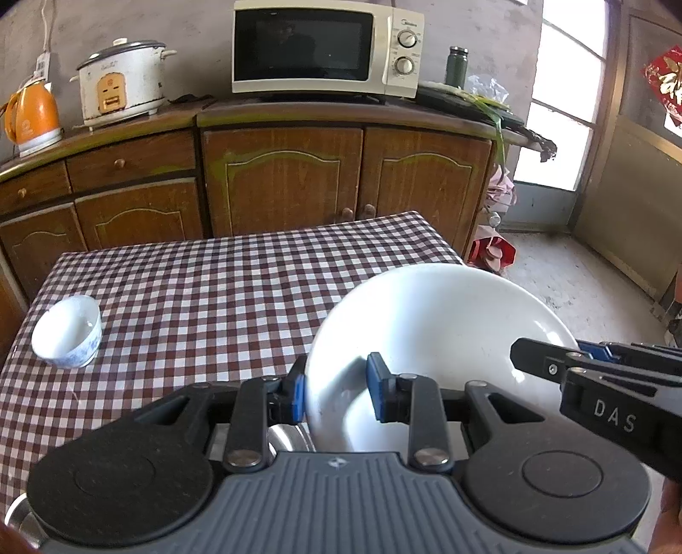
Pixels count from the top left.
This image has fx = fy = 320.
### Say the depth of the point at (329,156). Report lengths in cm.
Approximately 69.3 cm

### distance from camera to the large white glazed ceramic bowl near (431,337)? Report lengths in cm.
Approximately 17.7 cm

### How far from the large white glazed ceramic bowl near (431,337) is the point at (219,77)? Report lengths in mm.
Approximately 1142 mm

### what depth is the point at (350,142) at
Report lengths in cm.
Approximately 68.0 cm

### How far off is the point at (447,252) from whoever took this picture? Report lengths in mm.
Approximately 624 mm

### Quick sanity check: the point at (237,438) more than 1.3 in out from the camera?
Yes

